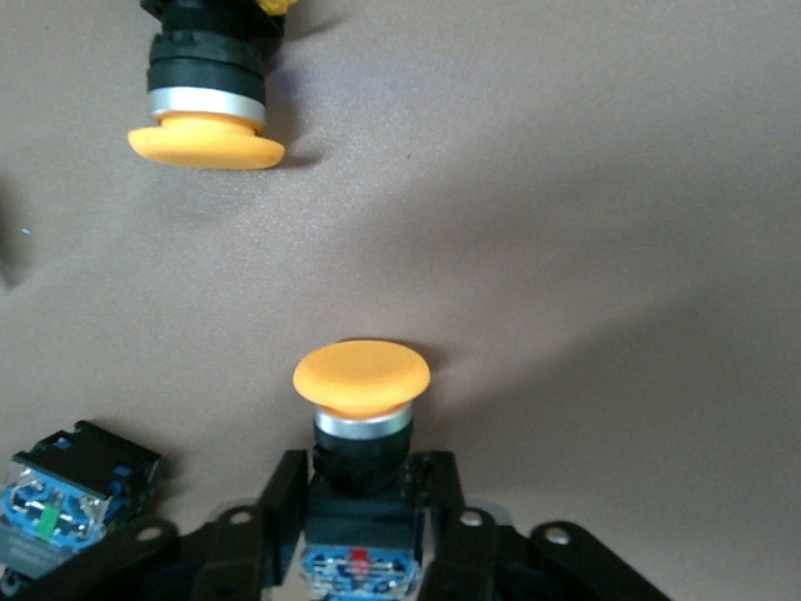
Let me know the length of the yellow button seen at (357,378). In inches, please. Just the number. 1.6
